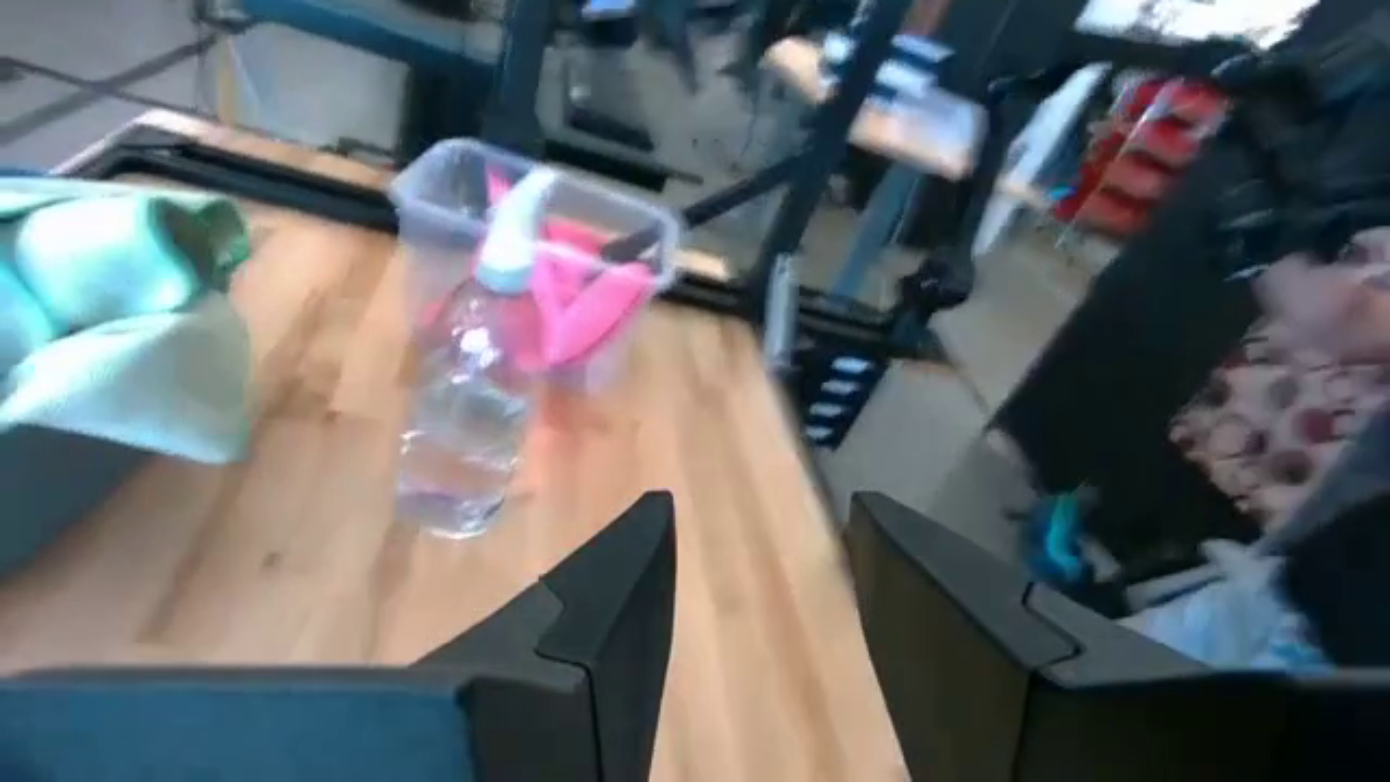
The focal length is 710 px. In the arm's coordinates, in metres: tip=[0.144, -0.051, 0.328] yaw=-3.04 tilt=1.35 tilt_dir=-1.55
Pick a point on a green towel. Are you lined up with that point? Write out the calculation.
Green towel: pixel (122, 329)
Going straight down, the gripper lands: below the image
Gap right in the image ~ -0.259 m
Gap up in the image ~ 0.238 m
Image right, in the arm's axes = (cos(yaw), sin(yaw)) = (cos(-3.04), sin(-3.04)) = (-0.995, -0.101)
Image up, in the arm's axes = (-sin(yaw), cos(yaw)) = (0.101, -0.995)
Move = gap right * image right + gap up * image up = -0.259 * (-0.995, -0.101) + 0.238 * (0.101, -0.995) = (0.282, -0.211) m
Target = tip + move = (0.144, -0.051) + (0.282, -0.211) = (0.426, -0.262) m
Distance to move = sqrt(0.282**2 + (-0.211)**2) = 0.352 m
Lined up (within 0.02 m)? 0.352 >= 0.02, so no
